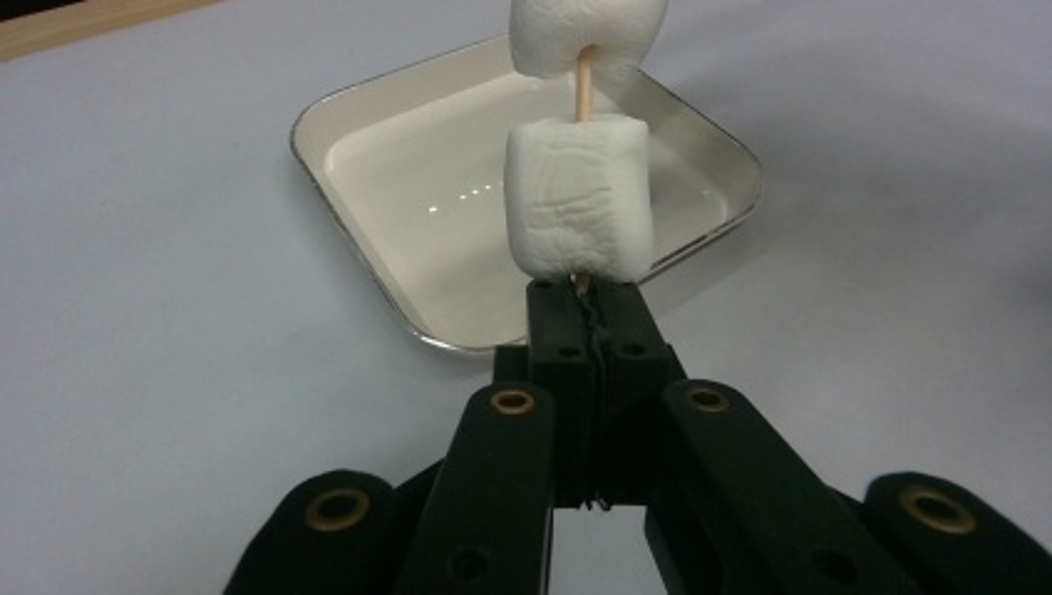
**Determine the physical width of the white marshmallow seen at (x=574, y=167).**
Approx. 0.026 m.

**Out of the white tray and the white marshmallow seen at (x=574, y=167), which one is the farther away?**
The white tray.

